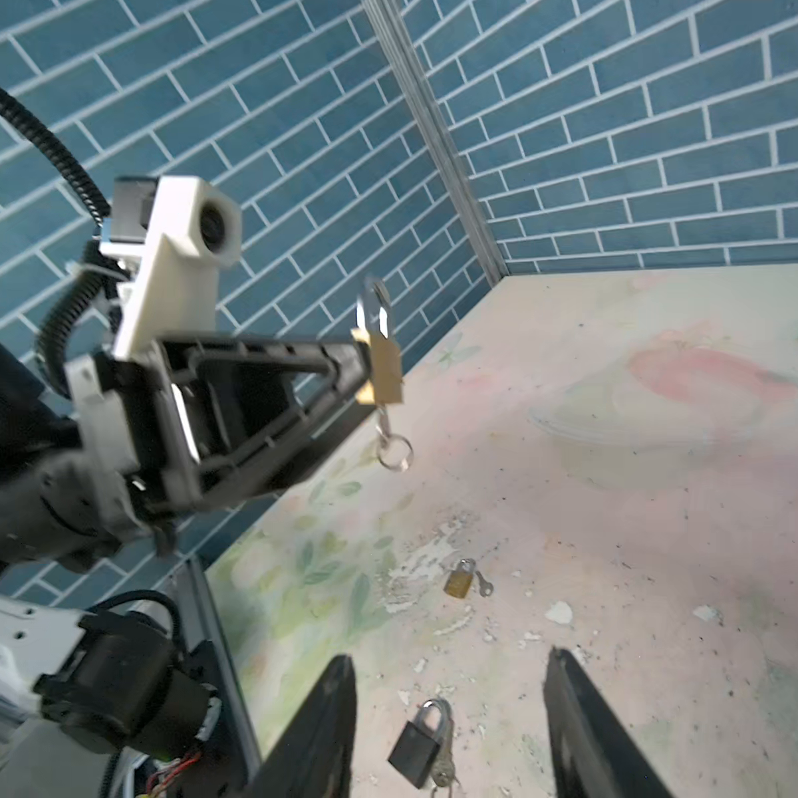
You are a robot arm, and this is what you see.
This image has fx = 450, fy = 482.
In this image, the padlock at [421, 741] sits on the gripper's left.
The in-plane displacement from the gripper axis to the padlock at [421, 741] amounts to 1 inch to the left and 10 inches down.
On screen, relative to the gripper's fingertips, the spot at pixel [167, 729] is lower.
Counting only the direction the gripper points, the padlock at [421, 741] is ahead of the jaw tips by 5 inches.
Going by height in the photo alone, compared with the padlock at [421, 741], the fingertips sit higher.
